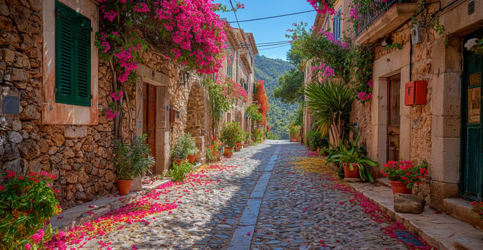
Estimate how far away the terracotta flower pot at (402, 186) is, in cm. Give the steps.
Edge pixels: (391, 190), (412, 189)
Actual size ≈ 30.2 cm
Apparent size = sqrt((412 - 391)^2 + (190 - 189)^2) = 21 px
Focal length ≈ 290 px
Distance = focal length * actual size / apparent size = 290 * 30.2 / 21 = 417.0 cm
